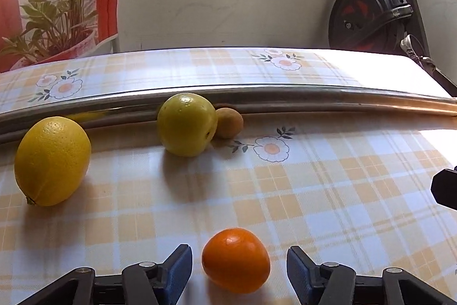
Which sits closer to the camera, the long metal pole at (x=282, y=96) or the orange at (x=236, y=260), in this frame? the orange
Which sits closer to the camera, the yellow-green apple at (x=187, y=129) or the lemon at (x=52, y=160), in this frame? the lemon
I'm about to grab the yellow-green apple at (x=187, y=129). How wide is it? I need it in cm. ~4.4 centimeters
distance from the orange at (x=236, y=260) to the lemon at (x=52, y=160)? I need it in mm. ~127 millimeters
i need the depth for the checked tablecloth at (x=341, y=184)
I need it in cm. ~23.4 centimeters
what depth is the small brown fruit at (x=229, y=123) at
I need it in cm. ~23.2 centimeters
